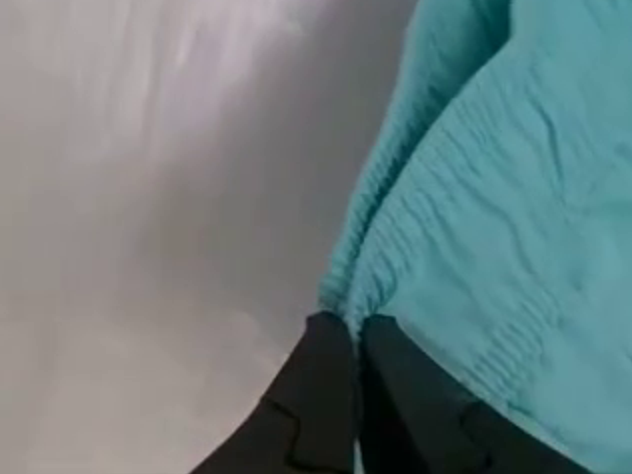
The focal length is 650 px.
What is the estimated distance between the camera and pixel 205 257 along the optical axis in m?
0.177

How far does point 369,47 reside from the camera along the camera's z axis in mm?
185

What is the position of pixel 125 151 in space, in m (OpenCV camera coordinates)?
(-0.050, -0.022, 0.168)

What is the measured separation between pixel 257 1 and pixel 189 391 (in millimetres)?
108

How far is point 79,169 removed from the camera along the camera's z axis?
0.541 feet

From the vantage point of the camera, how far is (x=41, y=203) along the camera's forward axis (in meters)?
0.163

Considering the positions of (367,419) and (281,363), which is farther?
(281,363)

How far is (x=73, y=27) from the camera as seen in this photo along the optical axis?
161 millimetres

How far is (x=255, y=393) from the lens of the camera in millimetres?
186

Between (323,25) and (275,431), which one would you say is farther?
(323,25)

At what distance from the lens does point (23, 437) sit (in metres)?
0.168

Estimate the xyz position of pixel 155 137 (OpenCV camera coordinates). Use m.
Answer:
(-0.042, -0.026, 0.170)

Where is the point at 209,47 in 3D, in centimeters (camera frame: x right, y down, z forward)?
(-2.8, -5.0, 17.1)

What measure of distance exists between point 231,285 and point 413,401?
0.111 meters

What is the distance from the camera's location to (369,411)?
0.085 metres

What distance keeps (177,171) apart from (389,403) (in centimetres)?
11.2

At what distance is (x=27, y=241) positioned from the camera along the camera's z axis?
163mm

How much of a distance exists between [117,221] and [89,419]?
0.054 meters

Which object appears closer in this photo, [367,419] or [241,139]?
[367,419]

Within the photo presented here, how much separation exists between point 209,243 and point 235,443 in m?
0.116

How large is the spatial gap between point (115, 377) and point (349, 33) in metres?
0.114
